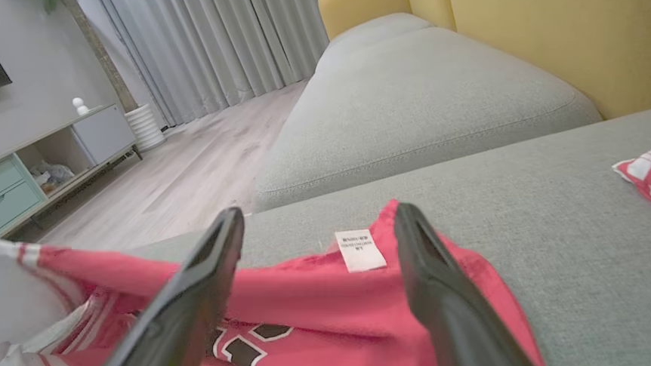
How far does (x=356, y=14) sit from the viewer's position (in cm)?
260.0

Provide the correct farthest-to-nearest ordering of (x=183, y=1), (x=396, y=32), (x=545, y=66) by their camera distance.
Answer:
1. (x=183, y=1)
2. (x=396, y=32)
3. (x=545, y=66)

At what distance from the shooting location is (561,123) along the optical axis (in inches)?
20.90

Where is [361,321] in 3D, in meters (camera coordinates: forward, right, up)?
(0.206, 0.020, -0.077)

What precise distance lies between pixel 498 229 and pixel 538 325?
0.285ft

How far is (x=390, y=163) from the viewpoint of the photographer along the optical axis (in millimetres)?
574

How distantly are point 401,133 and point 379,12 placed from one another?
7.414 ft

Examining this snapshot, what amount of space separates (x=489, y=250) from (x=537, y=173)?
4.39 inches

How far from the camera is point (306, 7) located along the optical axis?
3.40 meters

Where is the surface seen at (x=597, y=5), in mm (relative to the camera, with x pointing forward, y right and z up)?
(508, 368, 240)

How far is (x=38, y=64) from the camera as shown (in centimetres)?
268.5

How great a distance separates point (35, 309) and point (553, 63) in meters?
0.80

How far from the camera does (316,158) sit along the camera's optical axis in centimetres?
62.5

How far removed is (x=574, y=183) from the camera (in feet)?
0.95

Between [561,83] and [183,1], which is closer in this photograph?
[561,83]

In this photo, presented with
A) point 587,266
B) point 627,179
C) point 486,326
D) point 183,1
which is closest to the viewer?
point 486,326

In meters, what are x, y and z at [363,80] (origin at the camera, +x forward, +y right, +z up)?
(0.931, 0.094, 0.254)

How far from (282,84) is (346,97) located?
3008 mm

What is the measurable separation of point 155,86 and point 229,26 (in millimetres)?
1015

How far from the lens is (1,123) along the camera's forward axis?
91.48 inches

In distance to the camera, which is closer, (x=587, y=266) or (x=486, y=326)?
(x=486, y=326)

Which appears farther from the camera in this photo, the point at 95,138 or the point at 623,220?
the point at 95,138

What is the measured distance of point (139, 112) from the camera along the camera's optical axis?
3.12 meters
